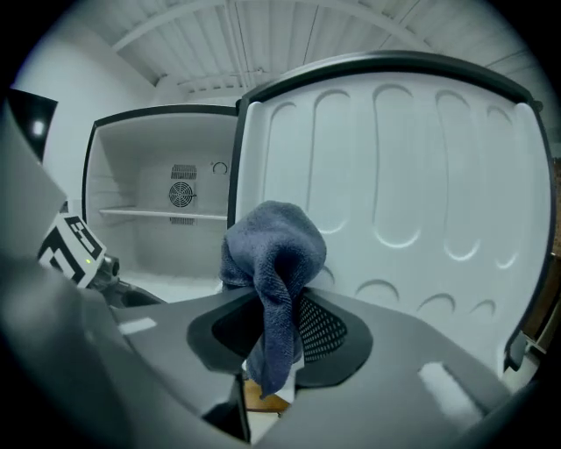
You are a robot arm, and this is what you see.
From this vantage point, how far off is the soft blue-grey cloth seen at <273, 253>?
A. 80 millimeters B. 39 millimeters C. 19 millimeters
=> A
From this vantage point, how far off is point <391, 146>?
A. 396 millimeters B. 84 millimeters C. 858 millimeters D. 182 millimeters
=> B
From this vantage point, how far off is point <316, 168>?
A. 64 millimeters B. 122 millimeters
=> B
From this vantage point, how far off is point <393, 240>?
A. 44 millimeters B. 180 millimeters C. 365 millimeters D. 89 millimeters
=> D
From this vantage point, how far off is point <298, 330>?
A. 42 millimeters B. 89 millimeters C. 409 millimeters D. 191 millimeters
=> B
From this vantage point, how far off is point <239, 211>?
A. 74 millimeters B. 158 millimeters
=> B
